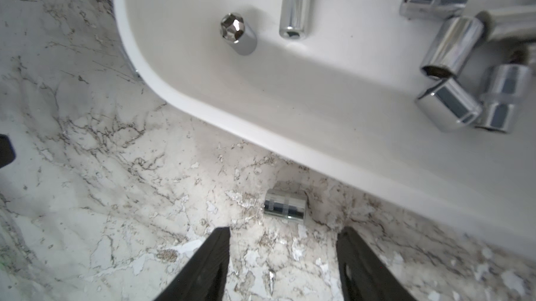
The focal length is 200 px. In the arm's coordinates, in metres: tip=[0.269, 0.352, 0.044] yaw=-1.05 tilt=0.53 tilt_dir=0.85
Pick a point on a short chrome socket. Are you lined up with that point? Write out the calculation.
Short chrome socket: pixel (284, 205)
Where the gripper would land: (285, 222)
Gap right in the picture ~ 0.000 m
Gap up in the picture ~ 0.009 m
Picture right, in the arm's axes = (cos(yaw), sin(yaw)) = (cos(-1.05), sin(-1.05)) = (0.498, -0.867)
Picture up, in the arm's axes = (-sin(yaw), cos(yaw)) = (0.867, 0.498)
Move = gap right * picture right + gap up * picture up = 0.000 * (0.498, -0.867) + 0.009 * (0.867, 0.498) = (0.008, 0.004) m
Target = tip + move = (0.269, 0.352) + (0.008, 0.004) = (0.277, 0.356) m
Length of the move = sqrt(0.008**2 + 0.004**2) = 0.009 m
Lined up (within 0.02 m)? 0.009 < 0.02, so yes
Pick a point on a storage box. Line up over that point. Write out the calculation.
Storage box: pixel (207, 119)
Where the gripper would land: (285, 222)
Gap right in the picture ~ -0.019 m
Gap up in the picture ~ 0.053 m
Picture right, in the arm's axes = (cos(yaw), sin(yaw)) = (cos(-1.05), sin(-1.05)) = (0.498, -0.867)
Picture up, in the arm's axes = (-sin(yaw), cos(yaw)) = (0.867, 0.498)
Move = gap right * picture right + gap up * picture up = -0.019 * (0.498, -0.867) + 0.053 * (0.867, 0.498) = (0.036, 0.043) m
Target = tip + move = (0.269, 0.352) + (0.036, 0.043) = (0.305, 0.395) m
Length of the move = sqrt(0.036**2 + 0.043**2) = 0.056 m
Lined up before the move (within 0.02 m)? 0.056 >= 0.02, so no
